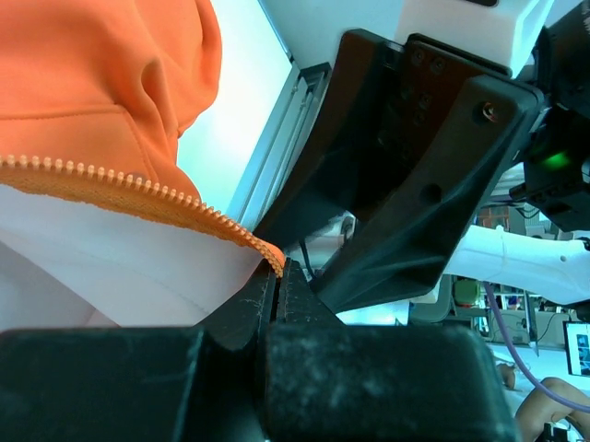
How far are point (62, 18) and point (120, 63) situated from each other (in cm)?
3.8

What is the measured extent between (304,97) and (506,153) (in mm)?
490

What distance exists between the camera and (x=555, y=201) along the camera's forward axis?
22.3 cm

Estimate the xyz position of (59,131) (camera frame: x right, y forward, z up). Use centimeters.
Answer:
(-15.5, 23.2, 5.8)

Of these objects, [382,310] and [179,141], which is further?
[382,310]

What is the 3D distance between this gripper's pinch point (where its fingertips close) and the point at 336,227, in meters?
0.295

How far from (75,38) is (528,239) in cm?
44.5

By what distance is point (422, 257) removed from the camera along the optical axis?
0.171 meters

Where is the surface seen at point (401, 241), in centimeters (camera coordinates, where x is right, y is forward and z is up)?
(4.5, 15.9, -0.9)

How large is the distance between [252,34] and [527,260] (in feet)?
1.350

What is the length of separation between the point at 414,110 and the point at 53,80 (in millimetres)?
223

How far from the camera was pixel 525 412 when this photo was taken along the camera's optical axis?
2.825 ft

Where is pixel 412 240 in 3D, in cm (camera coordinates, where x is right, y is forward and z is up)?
(5.3, 16.7, -0.9)

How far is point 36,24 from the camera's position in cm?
21.8

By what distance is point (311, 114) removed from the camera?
577mm

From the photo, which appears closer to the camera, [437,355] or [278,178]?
[437,355]

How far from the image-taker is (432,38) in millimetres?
153

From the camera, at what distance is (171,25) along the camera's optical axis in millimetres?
309

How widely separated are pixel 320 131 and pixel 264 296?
0.098 metres

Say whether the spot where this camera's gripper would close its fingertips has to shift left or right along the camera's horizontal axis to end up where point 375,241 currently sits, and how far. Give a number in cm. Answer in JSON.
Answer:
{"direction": "right", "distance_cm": 3.9}

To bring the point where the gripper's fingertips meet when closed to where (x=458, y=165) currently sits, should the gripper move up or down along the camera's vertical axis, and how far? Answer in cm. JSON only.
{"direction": "up", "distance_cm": 3.9}

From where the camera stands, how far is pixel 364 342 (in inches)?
1.32

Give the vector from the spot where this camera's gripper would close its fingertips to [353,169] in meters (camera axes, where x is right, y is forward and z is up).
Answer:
(0.036, 0.041, 0.046)

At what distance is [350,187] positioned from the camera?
0.651 ft

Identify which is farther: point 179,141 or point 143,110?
point 179,141

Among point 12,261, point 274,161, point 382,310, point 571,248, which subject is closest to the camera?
point 12,261

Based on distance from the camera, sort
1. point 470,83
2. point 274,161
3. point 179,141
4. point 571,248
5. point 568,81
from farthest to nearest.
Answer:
point 274,161 > point 571,248 > point 179,141 > point 568,81 > point 470,83
